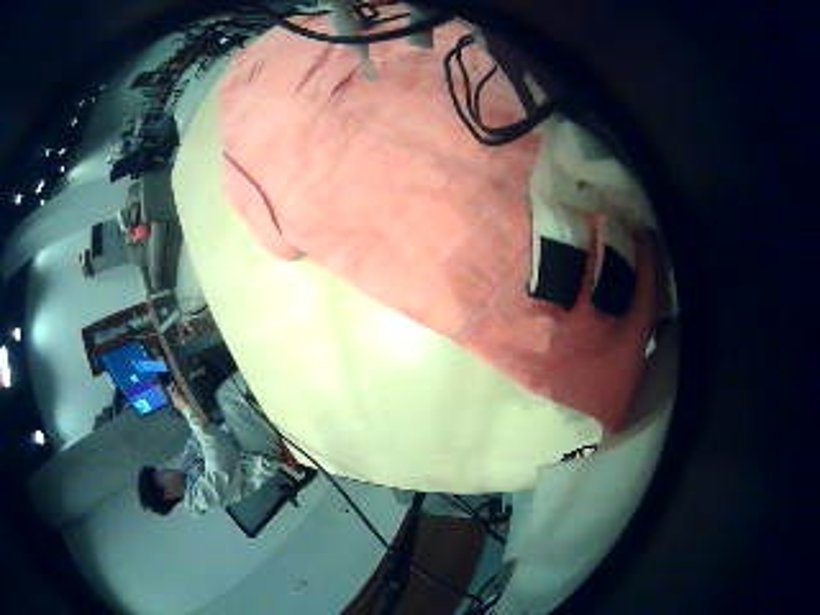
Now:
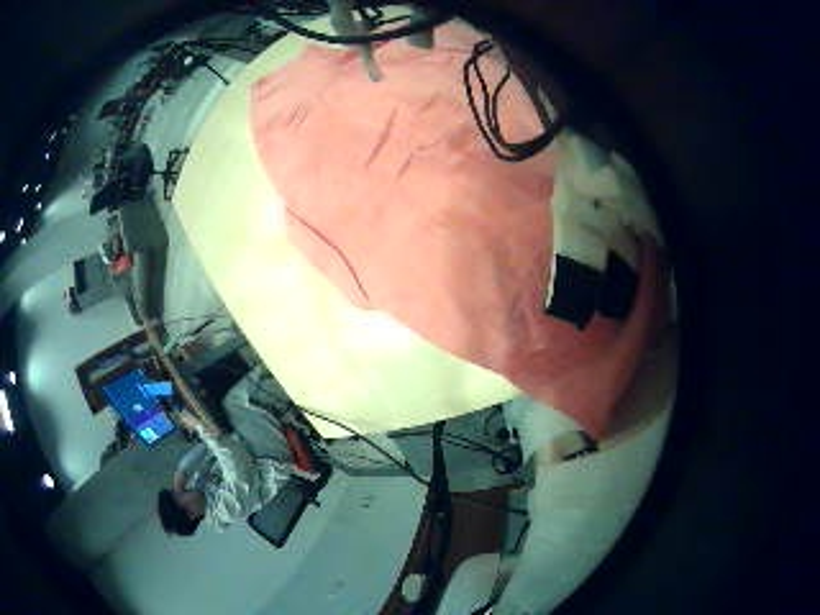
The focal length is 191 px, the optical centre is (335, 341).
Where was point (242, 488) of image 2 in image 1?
[222, 478]
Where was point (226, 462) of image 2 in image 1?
[209, 451]
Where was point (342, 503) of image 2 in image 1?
[321, 505]
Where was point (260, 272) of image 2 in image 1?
[235, 271]
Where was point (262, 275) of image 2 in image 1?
[238, 275]
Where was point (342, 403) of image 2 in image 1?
[319, 440]
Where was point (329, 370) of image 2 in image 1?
[306, 404]
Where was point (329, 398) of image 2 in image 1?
[305, 431]
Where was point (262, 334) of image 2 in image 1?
[239, 343]
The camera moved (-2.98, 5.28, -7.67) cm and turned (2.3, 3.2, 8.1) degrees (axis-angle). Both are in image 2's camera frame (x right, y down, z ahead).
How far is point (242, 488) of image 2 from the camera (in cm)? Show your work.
In image 1: (222, 478)
Lens distortion: too large to triangulate
Depth ~ 72.3 cm
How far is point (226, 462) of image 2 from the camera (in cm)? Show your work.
In image 1: (209, 451)
Lens distortion: too large to triangulate
Depth ~ 73.8 cm
